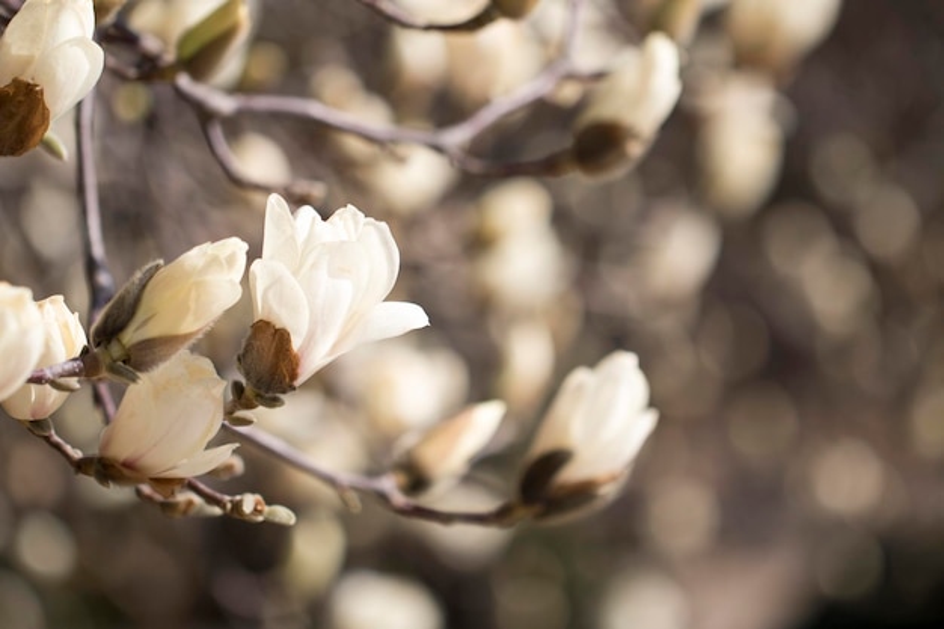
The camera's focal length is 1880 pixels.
Input: Find the distance between the white petal at column 278, row 299 and the camera. No need to be exact.
Output: Roughly 21 in.
Input: From where the camera sits, does the magnolia branch at column 374, row 484 lie nearer than the cream colored petal at column 166, row 415? Answer yes or no.
Output: No.
Input: Please tell me the depth of the brown hairy bud casing at column 269, row 359 as seen from the camera. No need to be exact.
Output: Roughly 21 in.
Input: Can you tell if the point at column 24, row 335 is more than 9 in away from the camera? Answer yes or no.
Output: Yes.
